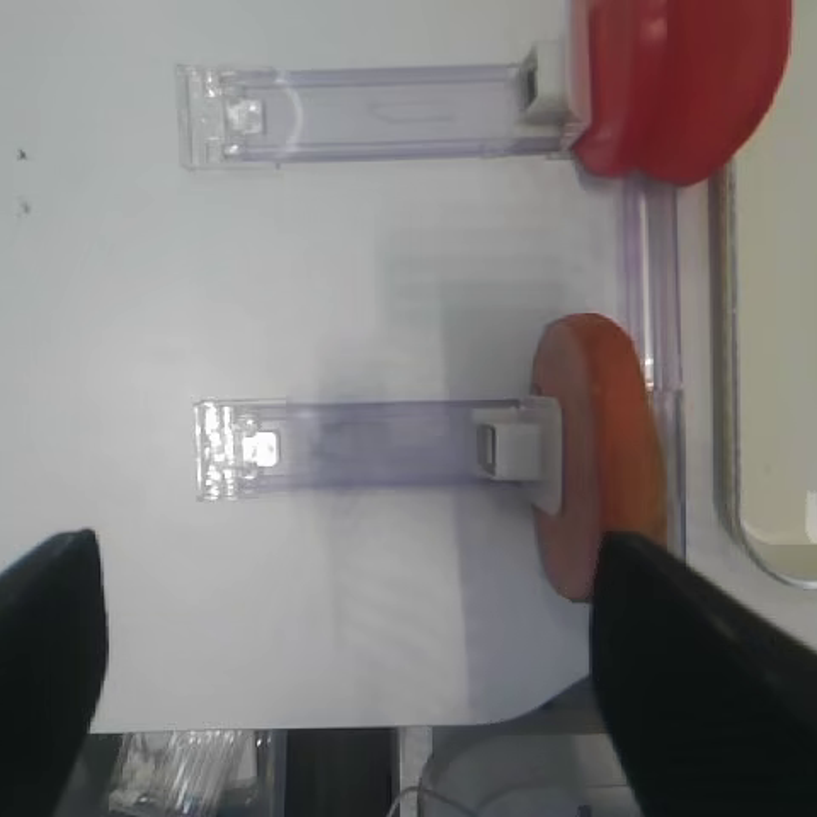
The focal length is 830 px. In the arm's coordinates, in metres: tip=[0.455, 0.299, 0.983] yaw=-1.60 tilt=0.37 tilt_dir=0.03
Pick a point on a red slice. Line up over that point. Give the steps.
Red slice: at (584, 361)
Going straight down, the gripper lands at: (353, 442)
Gap right in the picture ≈ 0.067 m
Gap up in the picture ≈ 0.030 m
Picture right, in the arm's axes = (cos(yaw), sin(yaw)) = (cos(-1.60), sin(-1.60)) = (-0.029, -1.000)
Picture up, in the arm's axes = (-sin(yaw), cos(yaw)) = (1.000, -0.029)
Move = gap right × picture right + gap up × picture up = 0.067 × (-0.029, -1.000) + 0.030 × (1.000, -0.029) = (0.028, -0.068) m
New position = tip + move = (0.455, 0.299) + (0.028, -0.068) = (0.483, 0.231) m
Length of the move = √(0.028² + (-0.068)²) = 0.074 m
Lined up before the move (within 0.02 m)? 0.074 ≥ 0.02, so no
